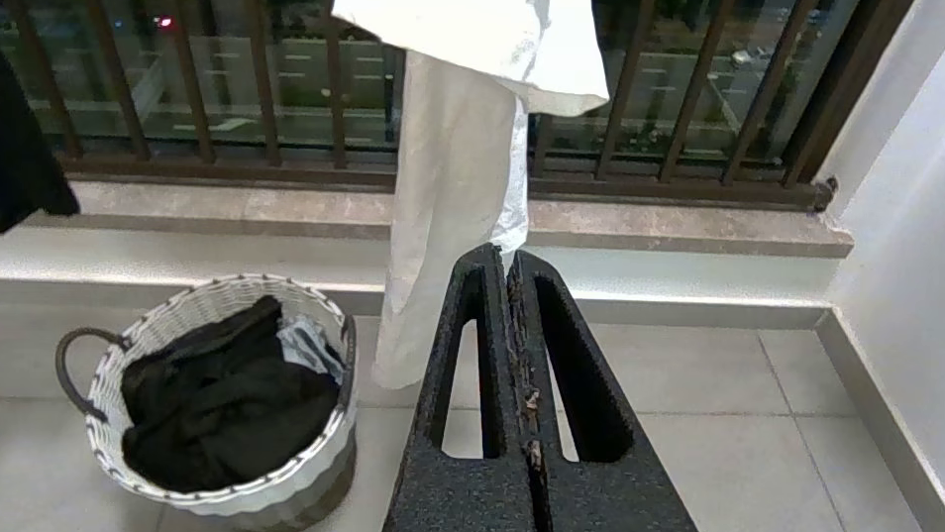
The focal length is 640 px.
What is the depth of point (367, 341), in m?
1.378
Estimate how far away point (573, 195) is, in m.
1.283
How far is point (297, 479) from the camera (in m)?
0.850
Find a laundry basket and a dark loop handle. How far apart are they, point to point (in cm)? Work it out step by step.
Laundry basket: at (277, 503), depth ≈ 89.1 cm
Dark loop handle: at (79, 332), depth ≈ 86.4 cm
Gap in the image plane ≈ 35.8 cm
Depth gap = 89.1 - 86.4 = 2.7 cm
Total distance = sqrt(gap in the image plane^2 + depth gap^2) = sqrt(35.8^2 + 2.7^2) = 35.9 cm
